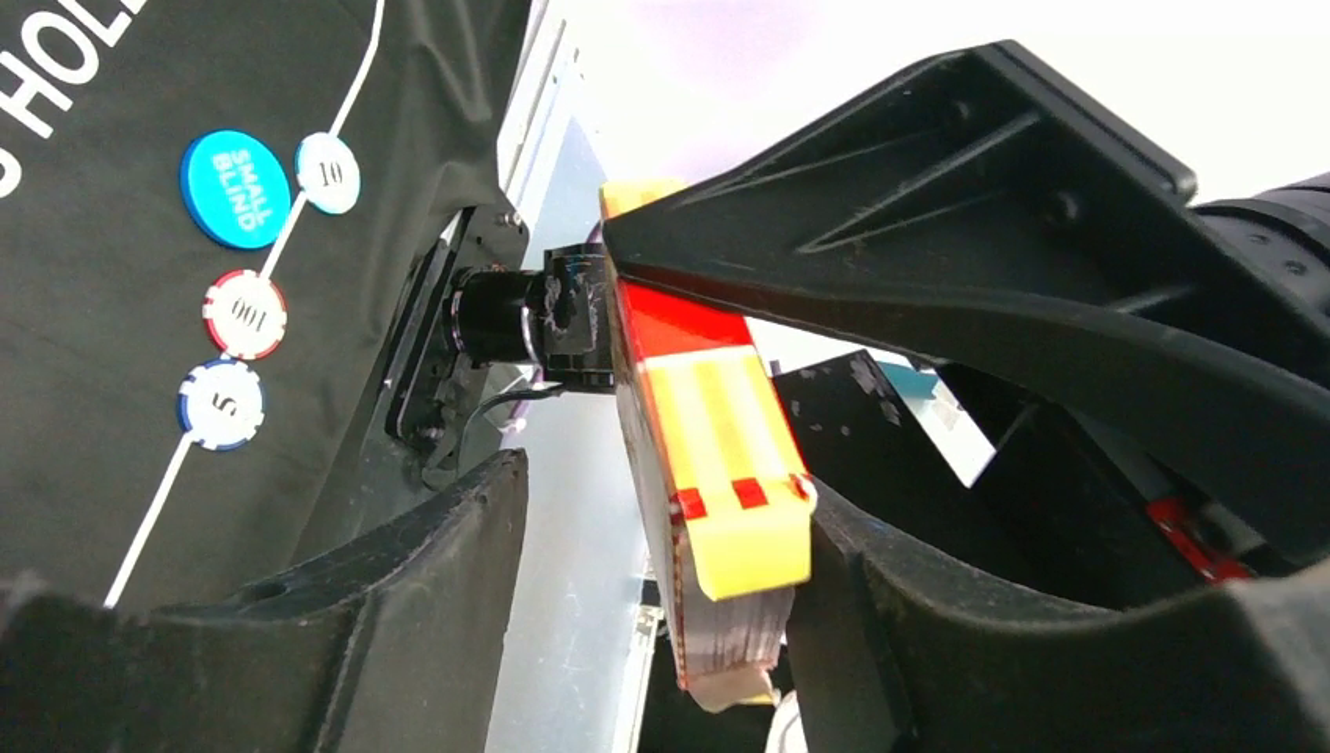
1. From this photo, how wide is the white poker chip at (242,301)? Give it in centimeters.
Approx. 4 cm.
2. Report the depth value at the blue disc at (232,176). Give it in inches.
Approx. 12 in.
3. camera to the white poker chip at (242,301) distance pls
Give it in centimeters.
Approx. 30 cm.
